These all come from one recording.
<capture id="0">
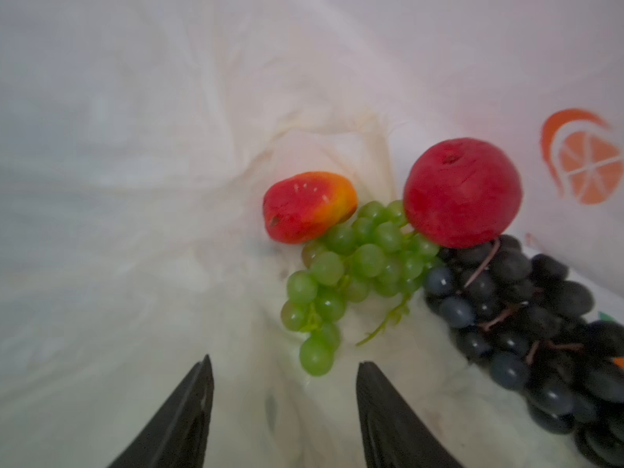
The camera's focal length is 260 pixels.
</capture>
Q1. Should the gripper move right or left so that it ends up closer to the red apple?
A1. right

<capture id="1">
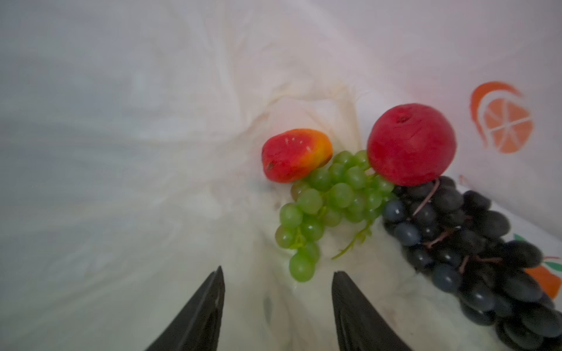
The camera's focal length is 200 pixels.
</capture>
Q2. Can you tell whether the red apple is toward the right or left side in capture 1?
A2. right

